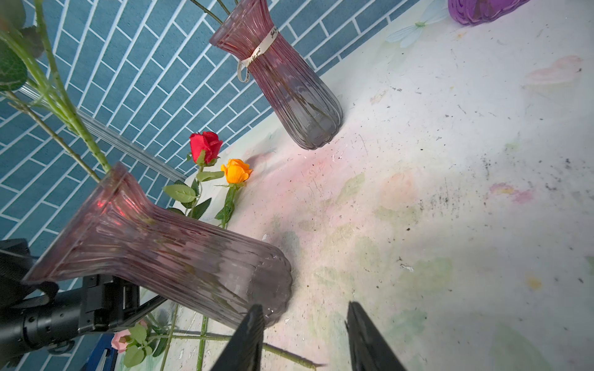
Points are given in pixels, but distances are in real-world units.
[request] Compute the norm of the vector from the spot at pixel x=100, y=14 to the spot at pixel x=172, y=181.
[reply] Roughly 540 mm.
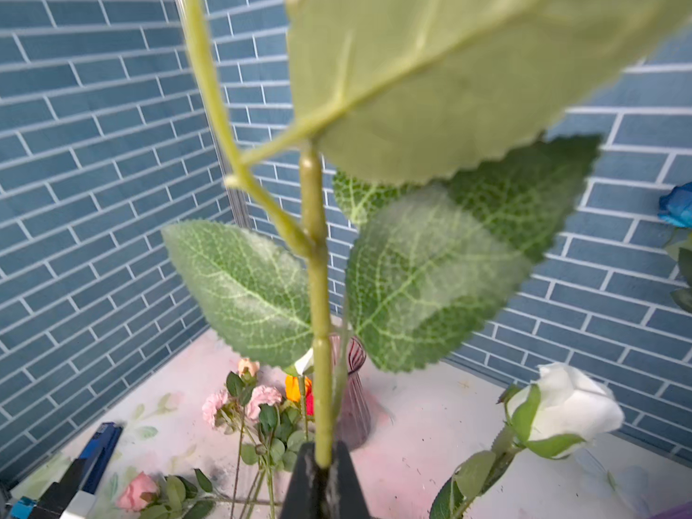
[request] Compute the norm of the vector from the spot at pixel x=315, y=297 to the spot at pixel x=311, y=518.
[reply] Roughly 43 mm.
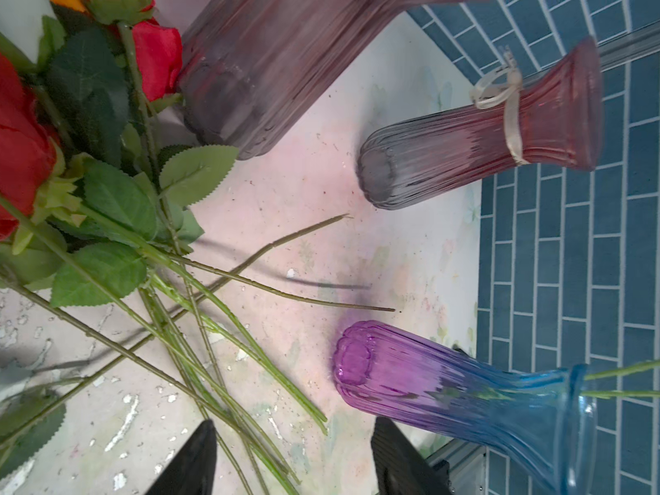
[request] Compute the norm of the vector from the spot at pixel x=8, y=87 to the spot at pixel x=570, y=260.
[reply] Roughly 837 mm.
